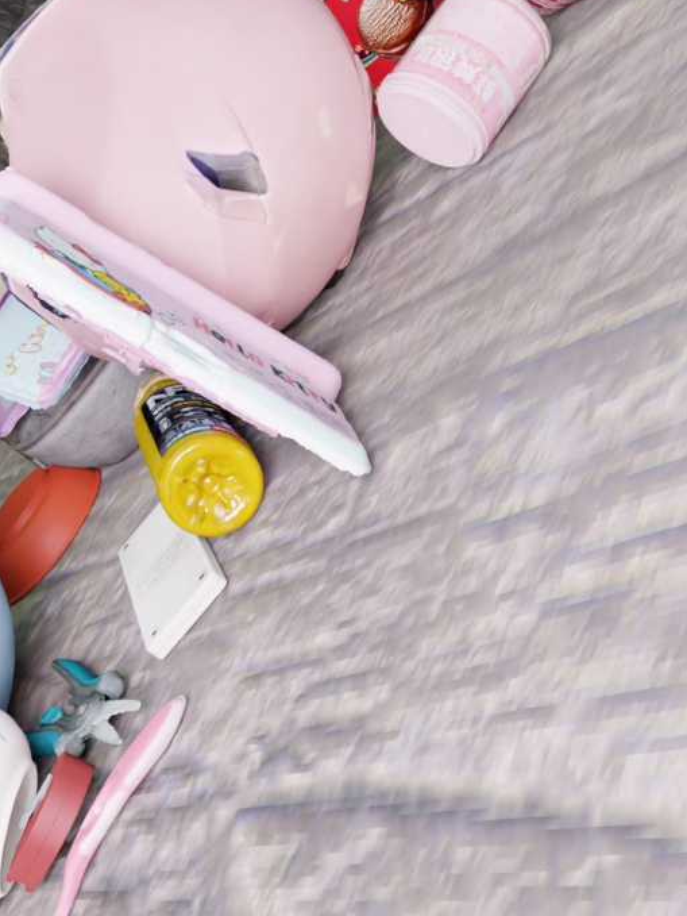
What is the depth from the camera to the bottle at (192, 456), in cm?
69.3
